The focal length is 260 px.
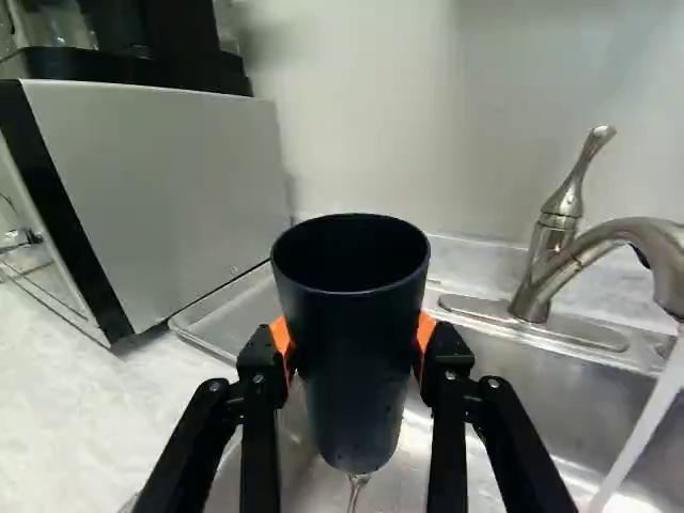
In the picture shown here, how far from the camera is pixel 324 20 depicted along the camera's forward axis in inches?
17.30

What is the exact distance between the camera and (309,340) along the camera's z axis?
11.5 centimetres

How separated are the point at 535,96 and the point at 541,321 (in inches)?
13.01

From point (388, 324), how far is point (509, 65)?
1.520ft

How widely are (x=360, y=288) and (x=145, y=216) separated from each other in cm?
30.9

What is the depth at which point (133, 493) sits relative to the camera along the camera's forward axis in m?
0.213

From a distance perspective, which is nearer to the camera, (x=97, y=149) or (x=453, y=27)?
(x=97, y=149)

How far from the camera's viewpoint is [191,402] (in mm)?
114

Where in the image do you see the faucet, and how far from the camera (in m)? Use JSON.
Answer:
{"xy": [630, 232], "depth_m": 0.209}

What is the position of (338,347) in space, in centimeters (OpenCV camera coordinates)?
(-0.6, 3.4, 11.0)

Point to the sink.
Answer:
[512, 374]

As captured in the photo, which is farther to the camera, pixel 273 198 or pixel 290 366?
pixel 273 198

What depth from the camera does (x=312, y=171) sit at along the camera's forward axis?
57.5 cm

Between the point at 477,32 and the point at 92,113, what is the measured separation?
0.497 m

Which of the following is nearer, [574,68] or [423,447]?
[574,68]

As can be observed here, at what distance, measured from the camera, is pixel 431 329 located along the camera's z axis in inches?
5.64

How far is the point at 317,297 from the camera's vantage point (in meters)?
0.098

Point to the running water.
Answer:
[641,428]

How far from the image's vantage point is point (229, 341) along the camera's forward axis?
362 mm

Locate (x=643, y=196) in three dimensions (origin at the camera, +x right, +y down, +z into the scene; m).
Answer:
(0.424, -0.106, 0.358)

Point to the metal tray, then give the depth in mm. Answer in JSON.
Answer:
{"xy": [230, 315], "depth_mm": 415}
